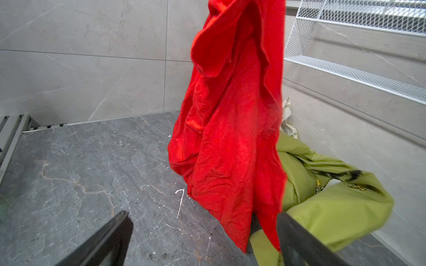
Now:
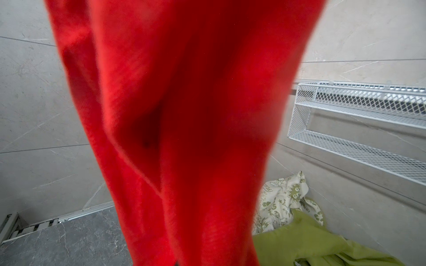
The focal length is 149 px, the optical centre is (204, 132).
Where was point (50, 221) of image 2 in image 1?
[60, 124]
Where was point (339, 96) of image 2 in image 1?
[343, 13]
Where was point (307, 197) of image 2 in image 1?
[288, 122]
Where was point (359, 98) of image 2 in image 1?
[361, 15]
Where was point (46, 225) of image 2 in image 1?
[57, 126]
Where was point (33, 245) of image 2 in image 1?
[50, 137]
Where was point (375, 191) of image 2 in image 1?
[346, 112]
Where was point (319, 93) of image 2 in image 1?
[324, 10]
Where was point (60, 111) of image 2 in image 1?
[48, 8]
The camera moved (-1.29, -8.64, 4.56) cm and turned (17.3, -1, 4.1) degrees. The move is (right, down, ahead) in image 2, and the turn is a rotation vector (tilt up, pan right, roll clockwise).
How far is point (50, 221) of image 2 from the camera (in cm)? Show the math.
In image 1: (60, 124)
Lens distortion: small, but non-square pixels can throw off triangulation
Depth: about 43.6 cm
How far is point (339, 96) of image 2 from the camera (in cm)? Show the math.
In image 1: (343, 13)
Lens distortion: small, but non-square pixels can throw off triangulation
Depth: about 36.0 cm
